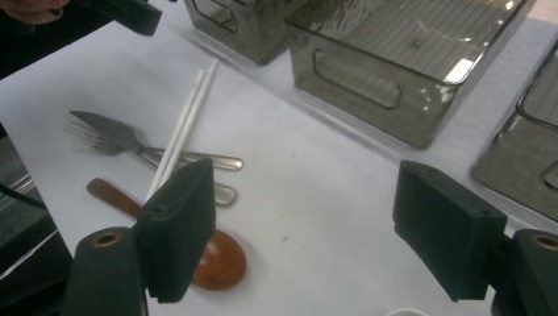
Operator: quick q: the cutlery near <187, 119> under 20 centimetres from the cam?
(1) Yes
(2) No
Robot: 2
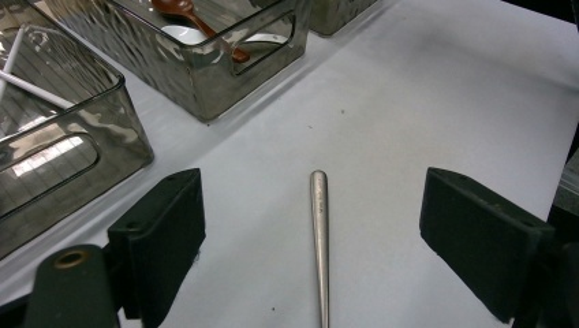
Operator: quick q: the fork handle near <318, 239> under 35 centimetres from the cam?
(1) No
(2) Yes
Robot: 2
